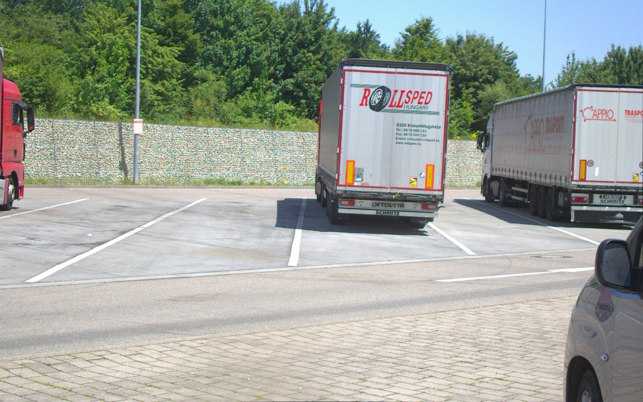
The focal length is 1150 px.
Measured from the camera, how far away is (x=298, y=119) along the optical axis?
2275 inches

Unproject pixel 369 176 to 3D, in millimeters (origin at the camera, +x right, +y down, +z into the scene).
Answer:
(1160, -482, 26651)

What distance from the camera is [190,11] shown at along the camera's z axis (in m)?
55.7

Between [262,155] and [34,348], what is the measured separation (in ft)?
145

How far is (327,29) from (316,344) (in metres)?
53.3

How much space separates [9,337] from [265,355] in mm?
2766

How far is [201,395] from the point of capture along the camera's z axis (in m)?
7.17

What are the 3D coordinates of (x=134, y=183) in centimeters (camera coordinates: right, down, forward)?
(-751, -55, 4671)

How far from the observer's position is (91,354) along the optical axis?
8.43 metres

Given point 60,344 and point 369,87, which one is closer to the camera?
point 60,344

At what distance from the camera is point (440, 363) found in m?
8.66

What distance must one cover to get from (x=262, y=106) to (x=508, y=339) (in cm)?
4709

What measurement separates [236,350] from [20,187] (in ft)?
72.3

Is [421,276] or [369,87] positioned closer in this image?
[421,276]

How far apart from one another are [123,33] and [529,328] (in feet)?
145

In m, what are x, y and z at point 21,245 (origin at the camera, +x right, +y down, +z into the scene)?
(-5.32, 0.86, 20.50)

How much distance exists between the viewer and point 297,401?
714 cm

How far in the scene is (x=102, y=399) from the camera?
22.9 ft

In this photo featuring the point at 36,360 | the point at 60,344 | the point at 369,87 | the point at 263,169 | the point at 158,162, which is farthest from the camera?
the point at 263,169

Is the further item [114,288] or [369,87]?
[369,87]

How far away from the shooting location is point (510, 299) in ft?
46.0

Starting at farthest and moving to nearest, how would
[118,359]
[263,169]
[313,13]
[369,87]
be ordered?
1. [313,13]
2. [263,169]
3. [369,87]
4. [118,359]

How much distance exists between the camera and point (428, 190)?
26.8m
